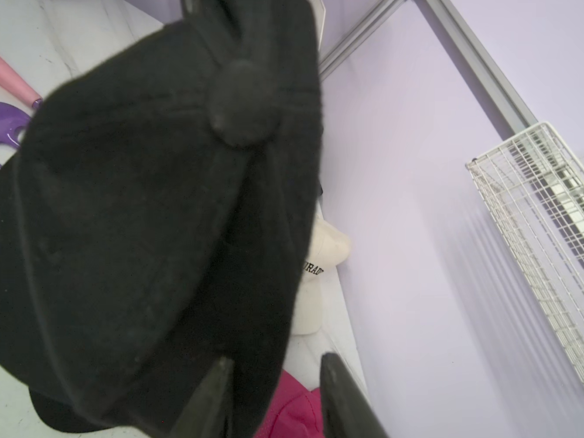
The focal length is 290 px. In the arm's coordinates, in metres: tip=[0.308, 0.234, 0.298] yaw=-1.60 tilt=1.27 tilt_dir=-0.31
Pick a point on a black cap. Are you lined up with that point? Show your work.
Black cap: pixel (148, 127)
Going straight down, the gripper lands at: (64, 427)
Gap right in the picture ≈ -0.065 m (measured parallel to the ground, though from here the point appears right of the landing spot)
Gap up in the picture ≈ 0.041 m
Picture right, in the arm's axes = (cos(yaw), sin(yaw)) = (cos(-1.60), sin(-1.60)) = (-0.029, -1.000)
Picture up, in the arm's axes = (-sin(yaw), cos(yaw)) = (1.000, -0.029)
Move = gap right × picture right + gap up × picture up = -0.065 × (-0.029, -1.000) + 0.041 × (1.000, -0.029) = (0.043, 0.064) m
New position = tip + move = (0.308, 0.234) + (0.043, 0.064) = (0.351, 0.298) m
Length of the move = √(0.043² + 0.064²) = 0.077 m
Lined up (within 0.02 m)? 0.077 ≥ 0.02, so no
